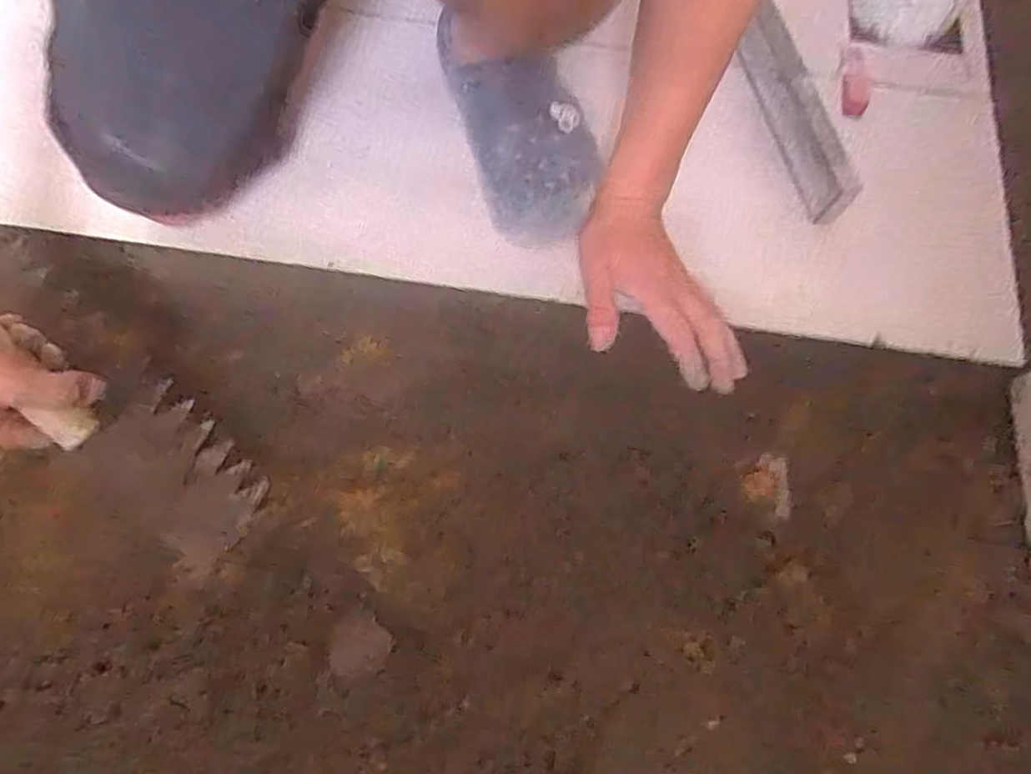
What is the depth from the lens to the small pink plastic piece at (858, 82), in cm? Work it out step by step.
Edges: (857, 46), (855, 119)
Physical size parallel to the image plane ≈ 7.3 cm
Apparent size = √((857 - 855)² + (119 - 46)²) = 73 px
Focal length ≈ 650 px
Depth = focal length × physical size / apparent size = 650 × 7.3 / 73 = 65.0 cm
